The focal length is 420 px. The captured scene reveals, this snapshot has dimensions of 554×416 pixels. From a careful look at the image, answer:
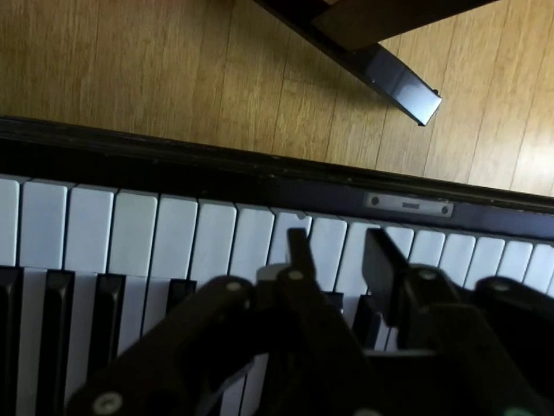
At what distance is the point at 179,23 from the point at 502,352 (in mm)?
927

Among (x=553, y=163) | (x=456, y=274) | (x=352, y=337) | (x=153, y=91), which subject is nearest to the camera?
(x=352, y=337)

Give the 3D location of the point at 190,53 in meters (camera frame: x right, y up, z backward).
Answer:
(-0.185, 0.329, -0.894)

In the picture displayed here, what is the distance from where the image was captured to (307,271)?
0.429ft

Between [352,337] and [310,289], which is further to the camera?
[310,289]

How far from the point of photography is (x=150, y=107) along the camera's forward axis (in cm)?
89.4

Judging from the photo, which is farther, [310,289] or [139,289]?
[139,289]

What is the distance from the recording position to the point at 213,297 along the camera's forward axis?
0.370 feet

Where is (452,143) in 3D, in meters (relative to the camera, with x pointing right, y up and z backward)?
(0.445, 0.163, -1.097)

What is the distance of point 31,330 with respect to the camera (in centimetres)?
23.1

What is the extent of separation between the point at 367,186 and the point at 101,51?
76.8 cm

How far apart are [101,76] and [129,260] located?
74.7 cm

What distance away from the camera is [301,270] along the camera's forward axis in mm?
131

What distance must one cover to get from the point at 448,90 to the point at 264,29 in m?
0.482

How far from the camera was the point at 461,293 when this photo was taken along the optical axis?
4.96 inches

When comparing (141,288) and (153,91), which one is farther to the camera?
(153,91)

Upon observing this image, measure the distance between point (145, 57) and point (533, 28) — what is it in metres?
0.954

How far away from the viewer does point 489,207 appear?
312 millimetres

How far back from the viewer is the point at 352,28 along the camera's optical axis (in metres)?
0.717

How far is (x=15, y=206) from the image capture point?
216 mm

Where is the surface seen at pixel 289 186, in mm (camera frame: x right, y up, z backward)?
(8, 14, -270)

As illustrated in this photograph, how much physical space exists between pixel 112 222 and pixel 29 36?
792mm

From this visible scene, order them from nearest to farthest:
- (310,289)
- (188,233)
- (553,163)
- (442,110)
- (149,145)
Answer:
(310,289) < (188,233) < (149,145) < (442,110) < (553,163)
